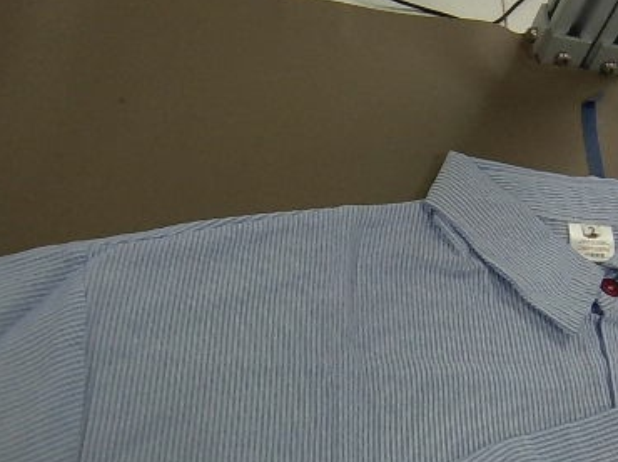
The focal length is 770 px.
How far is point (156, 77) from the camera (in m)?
0.432
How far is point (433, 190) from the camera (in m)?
0.422
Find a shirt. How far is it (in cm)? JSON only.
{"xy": [74, 431], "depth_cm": 31.6}
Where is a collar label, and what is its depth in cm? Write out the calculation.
Position in the image: (588, 239)
Endpoints: (570, 242), (613, 242)
Size in the image = 613 - 570 = 43 px
Real size: about 2.6 cm
Distance from the camera = focal length * real size / size in the image = 770 * 2.6 / 43 = 46.6 cm
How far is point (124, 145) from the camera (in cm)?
40.1
